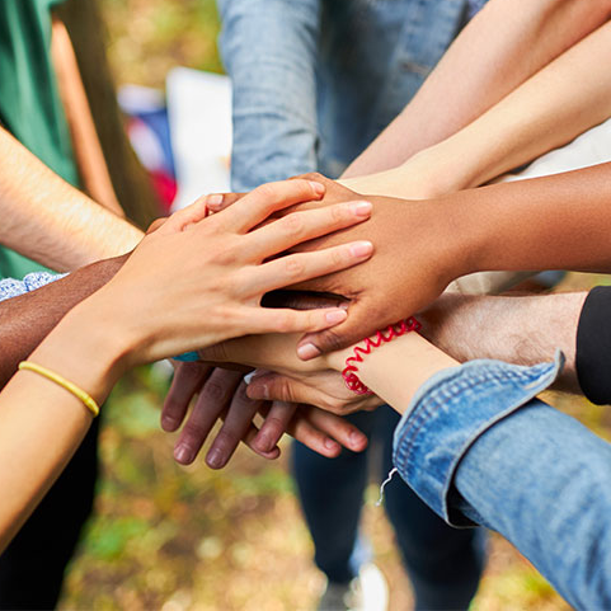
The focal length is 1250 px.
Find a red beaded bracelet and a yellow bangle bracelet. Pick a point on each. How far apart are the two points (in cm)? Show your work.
Red beaded bracelet: at (370, 347), depth ≈ 82.0 cm
Yellow bangle bracelet: at (62, 384), depth ≈ 73.9 cm
Difference in the image plane ≈ 18.8 cm
Depth difference = 82.0 - 73.9 = 8.1 cm
Distance = sqrt(difference in the image plane^2 + depth difference^2) = sqrt(18.8^2 + 8.1^2) = 20.5 cm
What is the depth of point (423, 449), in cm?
73.5
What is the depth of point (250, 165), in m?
1.01
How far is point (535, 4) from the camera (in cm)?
93.3
